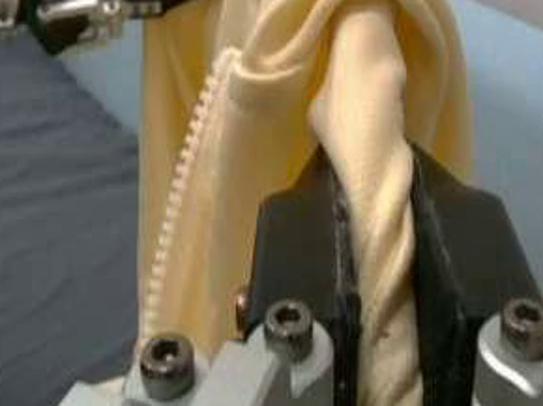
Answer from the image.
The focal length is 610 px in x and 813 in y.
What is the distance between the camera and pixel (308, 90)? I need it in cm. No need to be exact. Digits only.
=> 13
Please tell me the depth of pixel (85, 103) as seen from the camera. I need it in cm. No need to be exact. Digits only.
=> 113
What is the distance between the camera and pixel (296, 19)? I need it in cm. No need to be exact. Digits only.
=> 13
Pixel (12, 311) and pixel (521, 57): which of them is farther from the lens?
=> pixel (12, 311)
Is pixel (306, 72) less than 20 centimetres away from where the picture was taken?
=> yes
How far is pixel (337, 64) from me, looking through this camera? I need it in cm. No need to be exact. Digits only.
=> 13
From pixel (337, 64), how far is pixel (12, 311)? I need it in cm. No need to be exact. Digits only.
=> 77
